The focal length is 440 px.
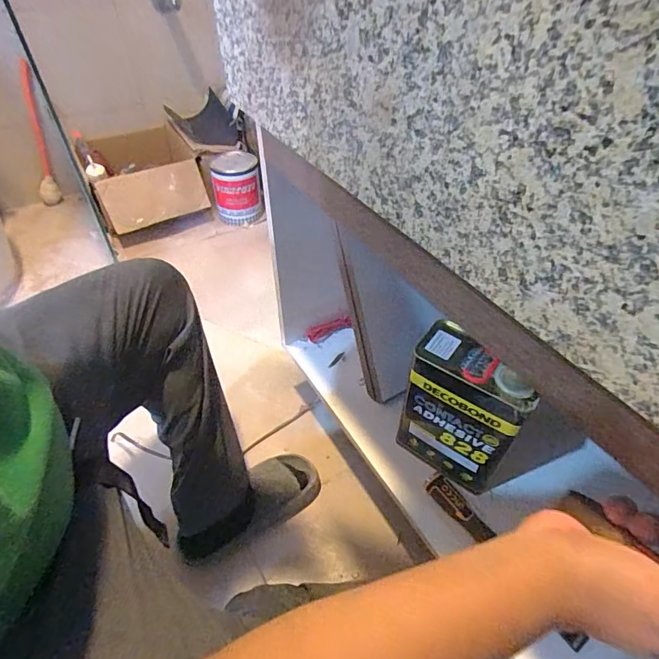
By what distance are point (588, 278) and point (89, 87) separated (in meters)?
2.00

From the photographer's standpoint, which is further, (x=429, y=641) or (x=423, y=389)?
(x=423, y=389)

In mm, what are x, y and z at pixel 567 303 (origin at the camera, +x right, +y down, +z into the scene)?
(139, -15, 255)

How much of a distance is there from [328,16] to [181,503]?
689 mm

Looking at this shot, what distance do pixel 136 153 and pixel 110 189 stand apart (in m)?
0.30

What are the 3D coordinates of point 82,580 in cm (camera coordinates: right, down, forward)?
(-19.5, 19.9, 34.5)

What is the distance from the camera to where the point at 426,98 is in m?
0.29

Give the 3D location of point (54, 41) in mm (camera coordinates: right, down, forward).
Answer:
(-989, -1037, 1570)

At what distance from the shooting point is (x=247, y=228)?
1547 millimetres

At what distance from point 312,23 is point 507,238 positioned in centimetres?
24.7

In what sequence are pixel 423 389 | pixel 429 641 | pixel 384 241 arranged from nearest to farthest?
pixel 429 641 < pixel 384 241 < pixel 423 389

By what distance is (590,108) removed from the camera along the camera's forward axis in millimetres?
202

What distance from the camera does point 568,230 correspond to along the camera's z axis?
0.24 meters

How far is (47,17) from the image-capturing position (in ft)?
5.00

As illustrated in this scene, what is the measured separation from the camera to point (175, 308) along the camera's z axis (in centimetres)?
65.4

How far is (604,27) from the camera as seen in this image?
7.28 inches

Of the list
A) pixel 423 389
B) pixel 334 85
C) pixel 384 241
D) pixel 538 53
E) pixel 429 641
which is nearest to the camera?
pixel 538 53

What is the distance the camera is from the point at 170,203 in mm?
1492

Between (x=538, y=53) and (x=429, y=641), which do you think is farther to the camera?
(x=429, y=641)

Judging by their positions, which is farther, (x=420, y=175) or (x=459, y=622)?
(x=420, y=175)

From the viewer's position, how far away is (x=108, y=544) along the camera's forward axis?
1.237ft

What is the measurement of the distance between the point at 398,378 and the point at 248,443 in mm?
367

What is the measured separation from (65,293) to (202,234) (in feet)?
3.41
